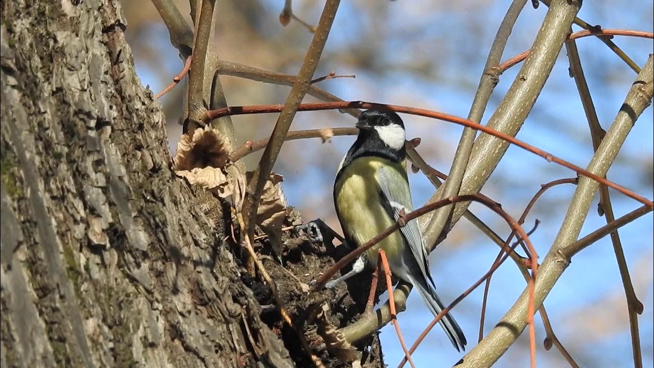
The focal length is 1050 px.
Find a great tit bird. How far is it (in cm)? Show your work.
Position in the image: (382, 206)
Opposite edges: (357, 121), (457, 349)
Apparent span = sqrt((457 - 357)^2 + (349 - 121)^2) = 249 px
True span: about 12.8 cm
Depth = focal length * true span / apparent span = 1050 * 12.8 / 249 = 54.0 cm
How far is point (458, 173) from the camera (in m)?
0.433
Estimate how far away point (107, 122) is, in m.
0.334
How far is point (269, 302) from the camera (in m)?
0.370
